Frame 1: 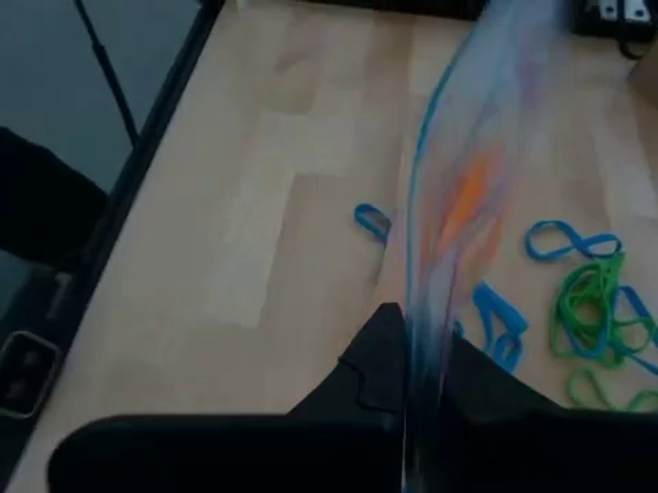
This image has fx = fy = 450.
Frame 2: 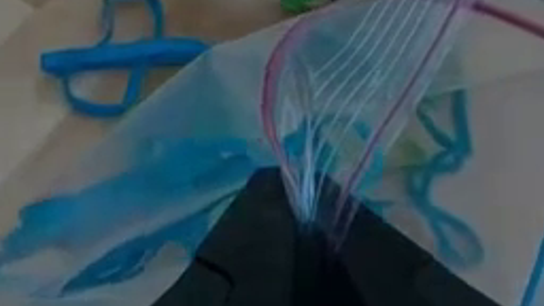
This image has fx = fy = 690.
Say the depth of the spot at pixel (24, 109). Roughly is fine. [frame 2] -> 28 centimetres
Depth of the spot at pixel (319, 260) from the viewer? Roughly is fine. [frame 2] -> 8 centimetres
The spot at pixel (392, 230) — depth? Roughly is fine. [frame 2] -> 8 centimetres
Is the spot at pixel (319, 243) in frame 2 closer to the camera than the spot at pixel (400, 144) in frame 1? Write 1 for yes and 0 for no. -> 1
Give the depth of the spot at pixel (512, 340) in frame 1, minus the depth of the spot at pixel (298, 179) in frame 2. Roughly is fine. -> 20 centimetres
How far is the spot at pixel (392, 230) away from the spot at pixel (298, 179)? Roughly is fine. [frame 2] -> 2 centimetres
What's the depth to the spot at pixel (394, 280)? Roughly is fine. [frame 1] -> 32 centimetres
